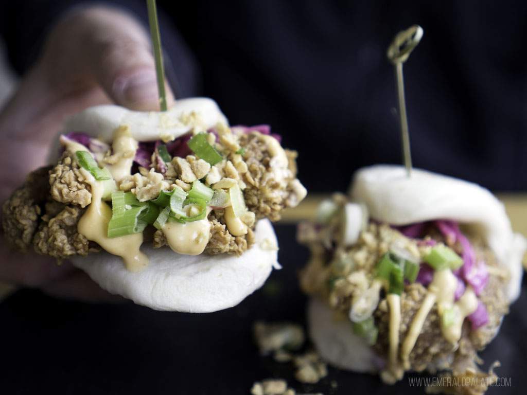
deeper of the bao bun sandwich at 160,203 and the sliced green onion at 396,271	sliced green onion
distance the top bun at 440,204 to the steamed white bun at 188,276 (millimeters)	116
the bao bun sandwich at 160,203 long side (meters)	0.11
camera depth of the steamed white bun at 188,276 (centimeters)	27
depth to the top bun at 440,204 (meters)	0.32
